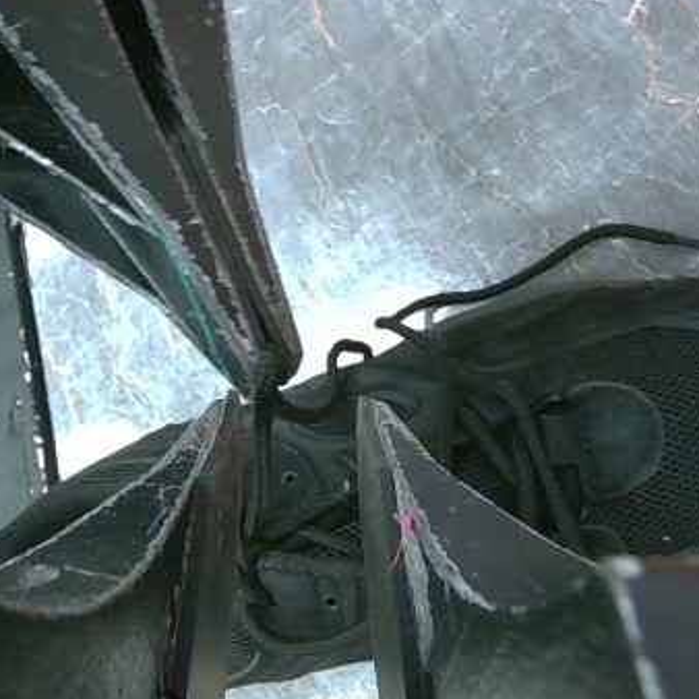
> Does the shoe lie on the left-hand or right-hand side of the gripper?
The answer is right.
